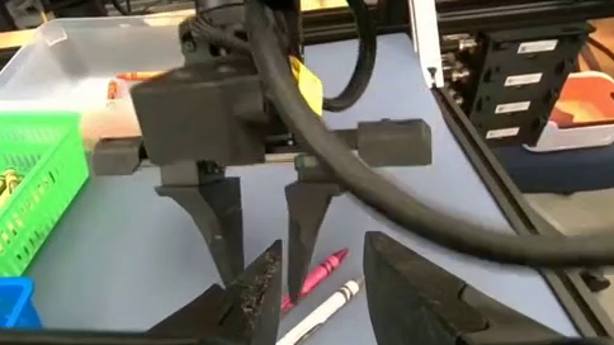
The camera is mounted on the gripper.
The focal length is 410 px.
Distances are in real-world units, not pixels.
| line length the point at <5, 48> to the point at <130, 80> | 21.6 cm |
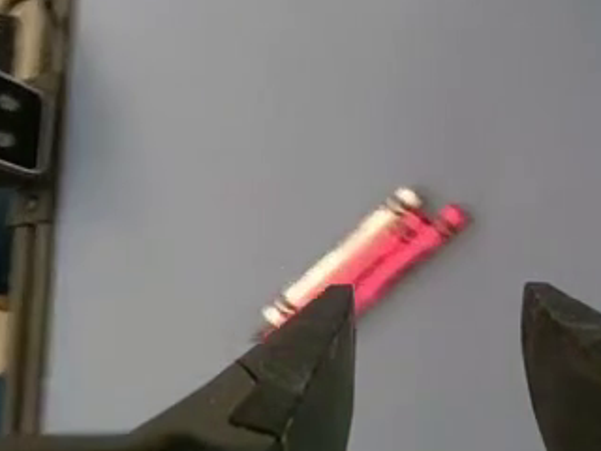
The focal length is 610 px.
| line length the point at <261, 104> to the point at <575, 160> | 14.0 cm |
